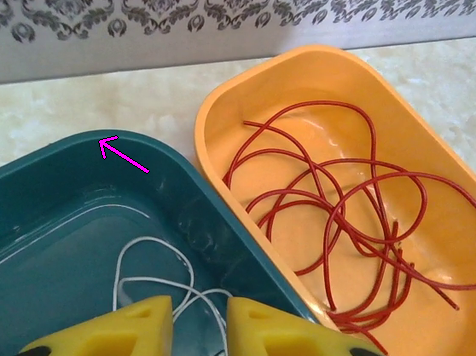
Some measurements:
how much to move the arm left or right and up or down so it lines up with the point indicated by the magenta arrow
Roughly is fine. 5 cm left; 2 cm up.
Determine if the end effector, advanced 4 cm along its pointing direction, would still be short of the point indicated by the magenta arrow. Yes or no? Yes.
